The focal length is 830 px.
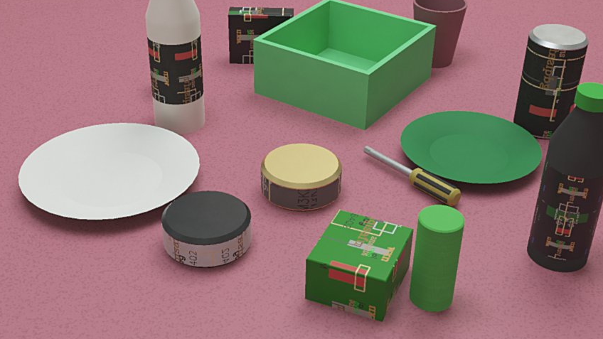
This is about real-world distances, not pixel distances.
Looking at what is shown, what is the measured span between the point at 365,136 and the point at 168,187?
0.828 feet

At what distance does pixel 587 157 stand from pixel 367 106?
0.322 meters

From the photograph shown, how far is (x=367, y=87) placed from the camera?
0.964 meters

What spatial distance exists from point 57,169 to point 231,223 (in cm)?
23.8

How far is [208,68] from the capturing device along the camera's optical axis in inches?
44.43

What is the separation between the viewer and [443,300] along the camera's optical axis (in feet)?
2.380

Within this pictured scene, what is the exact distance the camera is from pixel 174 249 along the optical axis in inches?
30.37

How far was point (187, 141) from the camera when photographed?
93.2 cm

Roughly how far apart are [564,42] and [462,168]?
0.181 metres

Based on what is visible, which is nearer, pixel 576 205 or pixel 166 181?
pixel 576 205

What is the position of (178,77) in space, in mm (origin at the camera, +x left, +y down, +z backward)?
(139, -104, -940)

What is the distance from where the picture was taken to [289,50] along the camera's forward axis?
100.7 centimetres

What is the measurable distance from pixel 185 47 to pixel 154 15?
0.048 meters

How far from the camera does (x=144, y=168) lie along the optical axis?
91.1 cm

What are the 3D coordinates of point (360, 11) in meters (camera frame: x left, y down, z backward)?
(-0.080, -0.214, -1.125)

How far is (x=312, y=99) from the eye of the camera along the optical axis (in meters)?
1.021

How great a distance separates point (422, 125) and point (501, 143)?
9.4 cm

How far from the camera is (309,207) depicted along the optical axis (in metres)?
0.849

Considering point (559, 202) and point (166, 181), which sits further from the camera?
point (166, 181)

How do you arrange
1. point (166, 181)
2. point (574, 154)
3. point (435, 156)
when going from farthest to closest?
1. point (435, 156)
2. point (166, 181)
3. point (574, 154)

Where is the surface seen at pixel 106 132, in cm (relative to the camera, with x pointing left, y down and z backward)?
(22.3, -4.2, -95.2)

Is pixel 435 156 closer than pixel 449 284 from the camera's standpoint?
No

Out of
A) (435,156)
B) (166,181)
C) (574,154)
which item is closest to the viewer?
(574,154)
